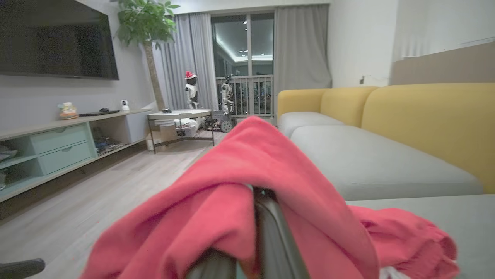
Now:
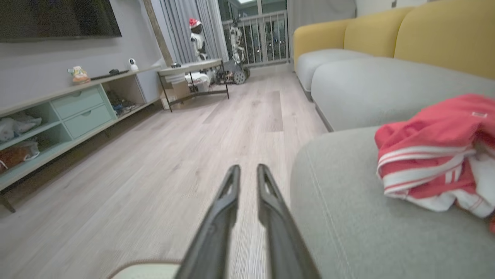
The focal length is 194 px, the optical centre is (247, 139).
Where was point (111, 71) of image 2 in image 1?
[101, 110]
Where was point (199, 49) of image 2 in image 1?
[192, 98]
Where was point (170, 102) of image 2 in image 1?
[155, 144]
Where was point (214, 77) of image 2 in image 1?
[202, 123]
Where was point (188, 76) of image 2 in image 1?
[178, 120]
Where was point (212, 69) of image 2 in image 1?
[202, 117]
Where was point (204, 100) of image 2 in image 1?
[189, 145]
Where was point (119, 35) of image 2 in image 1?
[116, 78]
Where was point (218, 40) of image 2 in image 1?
[210, 91]
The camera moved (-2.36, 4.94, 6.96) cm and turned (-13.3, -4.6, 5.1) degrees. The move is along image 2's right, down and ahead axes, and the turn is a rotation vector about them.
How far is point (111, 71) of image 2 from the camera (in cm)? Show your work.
Same point in image 1: (101, 110)
Lens distortion: small
With the camera's turn undone = (101, 110) rotated by (13.3, 4.6, -5.1) degrees = (113, 77)
Shift in y = 77 - 71 = 6 px, too small to triangulate
Depth: about 195.9 cm
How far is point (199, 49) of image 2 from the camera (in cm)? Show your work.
Same point in image 1: (192, 98)
Lens distortion: small
With the camera's turn undone = (192, 98) rotated by (13.3, 4.6, -5.1) degrees = (199, 54)
Shift in y = 54 - 49 = 5 px, too small to triangulate
Depth: about 319.8 cm
